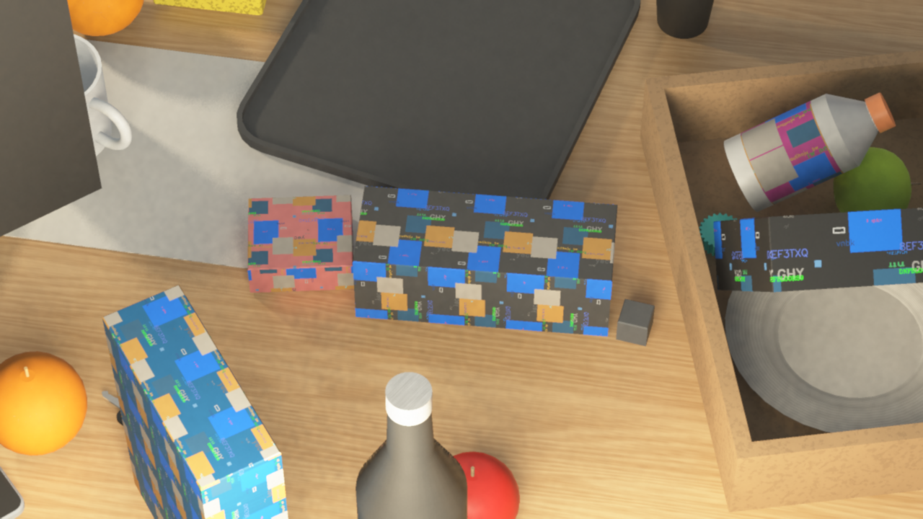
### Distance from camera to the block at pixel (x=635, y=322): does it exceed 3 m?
Nope

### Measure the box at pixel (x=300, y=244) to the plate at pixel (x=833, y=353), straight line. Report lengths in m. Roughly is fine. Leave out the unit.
0.4

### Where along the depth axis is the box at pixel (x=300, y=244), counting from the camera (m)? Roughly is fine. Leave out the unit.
2.0

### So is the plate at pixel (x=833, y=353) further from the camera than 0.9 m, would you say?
Yep

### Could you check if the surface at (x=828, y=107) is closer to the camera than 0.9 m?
Nope

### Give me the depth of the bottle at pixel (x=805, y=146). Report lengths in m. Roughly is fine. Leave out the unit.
1.9

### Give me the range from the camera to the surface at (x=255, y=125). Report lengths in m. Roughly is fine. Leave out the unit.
2.1

